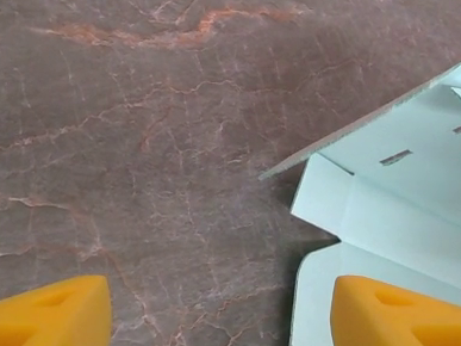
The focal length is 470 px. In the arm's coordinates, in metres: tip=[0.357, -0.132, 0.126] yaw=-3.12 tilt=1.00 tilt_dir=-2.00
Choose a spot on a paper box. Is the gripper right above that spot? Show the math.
Paper box: at (456, 195)
Spot straight below the gripper: (59, 313)
Offset right in the image ≈ 0.203 m
Offset up in the image ≈ 0.063 m
Image right, in the arm's axes = (cos(yaw), sin(yaw)) = (cos(-3.12), sin(-3.12)) = (-1.000, -0.022)
Image up, in the arm's axes = (-sin(yaw), cos(yaw)) = (0.022, -1.000)
Move = offset right × image right + offset up × image up = 0.203 × (-1.000, -0.022) + 0.063 × (0.022, -1.000) = (-0.202, -0.067) m
Goal = tip + move = (0.357, -0.132) + (-0.202, -0.067) = (0.155, -0.199) m
Distance to move = √((-0.202)² + (-0.067)²) = 0.213 m
Lined up (within 0.02 m)? 0.213 ≥ 0.02, so no
